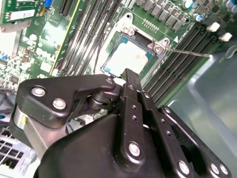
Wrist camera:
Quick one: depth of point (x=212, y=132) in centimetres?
14.5 cm
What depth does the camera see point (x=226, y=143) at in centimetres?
13.0 cm
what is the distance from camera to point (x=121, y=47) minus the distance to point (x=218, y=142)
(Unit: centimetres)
4.7 cm
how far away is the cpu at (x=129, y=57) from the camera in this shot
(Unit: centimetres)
18.9 cm
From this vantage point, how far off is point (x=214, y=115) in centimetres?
15.3 cm
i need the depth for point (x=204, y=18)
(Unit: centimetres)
17.0 cm
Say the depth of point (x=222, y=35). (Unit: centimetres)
16.5 cm
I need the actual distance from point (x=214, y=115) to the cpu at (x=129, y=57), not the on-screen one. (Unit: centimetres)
11.6 cm
